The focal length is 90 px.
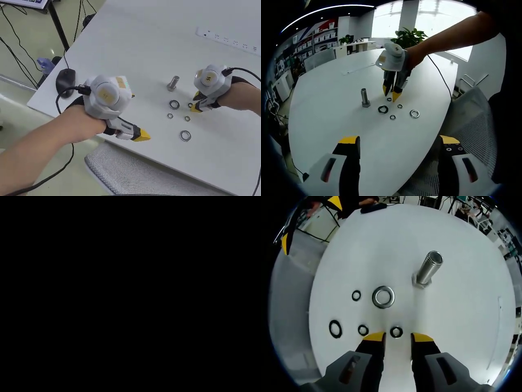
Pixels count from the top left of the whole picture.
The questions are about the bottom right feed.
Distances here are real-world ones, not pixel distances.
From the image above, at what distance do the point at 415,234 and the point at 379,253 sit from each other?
0.104m

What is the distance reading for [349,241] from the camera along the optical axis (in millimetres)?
170

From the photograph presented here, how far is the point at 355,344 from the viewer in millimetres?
121

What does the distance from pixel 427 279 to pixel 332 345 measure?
0.211 meters

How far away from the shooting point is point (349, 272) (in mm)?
149

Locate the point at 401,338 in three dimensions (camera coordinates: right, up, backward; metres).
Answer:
(0.011, -0.066, -0.123)

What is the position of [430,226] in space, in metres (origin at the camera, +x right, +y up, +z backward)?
(0.106, 0.205, -0.179)

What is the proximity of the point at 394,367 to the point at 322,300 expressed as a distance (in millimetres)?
194

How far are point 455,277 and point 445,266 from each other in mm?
31

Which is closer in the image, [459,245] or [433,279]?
[433,279]

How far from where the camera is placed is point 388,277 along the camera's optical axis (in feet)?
0.473

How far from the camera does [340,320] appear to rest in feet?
0.425

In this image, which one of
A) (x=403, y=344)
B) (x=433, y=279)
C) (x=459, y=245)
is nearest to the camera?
(x=403, y=344)

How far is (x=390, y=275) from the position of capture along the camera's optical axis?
0.474ft

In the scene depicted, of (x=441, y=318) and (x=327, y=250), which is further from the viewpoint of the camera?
(x=327, y=250)

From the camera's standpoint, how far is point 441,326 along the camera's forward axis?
124 mm

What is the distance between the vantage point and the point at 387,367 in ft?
0.363
